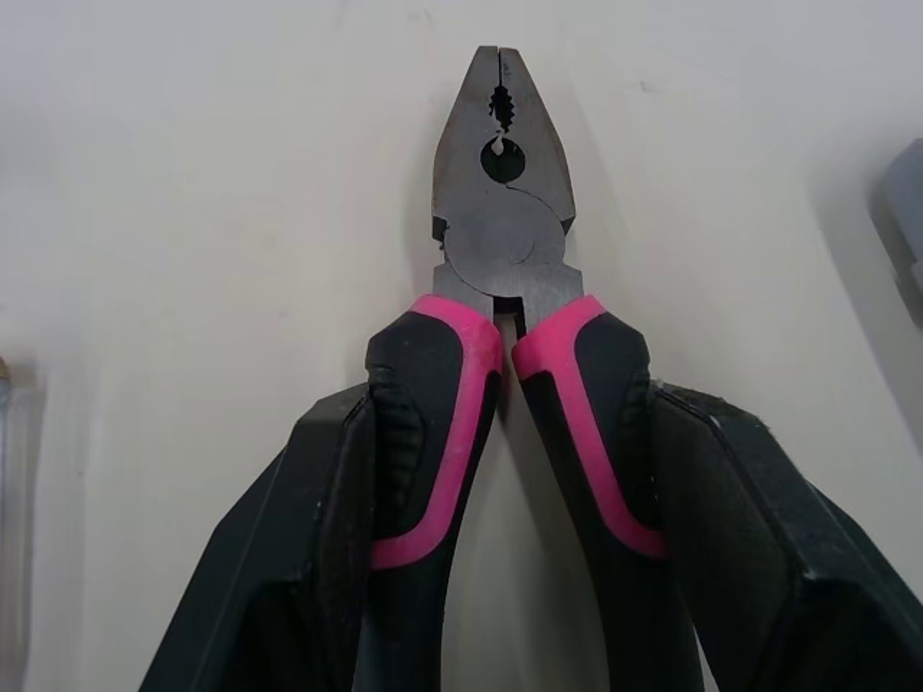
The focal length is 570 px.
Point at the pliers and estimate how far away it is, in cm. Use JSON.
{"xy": [505, 212], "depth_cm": 10.6}
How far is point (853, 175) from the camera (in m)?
0.125
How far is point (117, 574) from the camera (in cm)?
9.2
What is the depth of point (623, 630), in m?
0.080
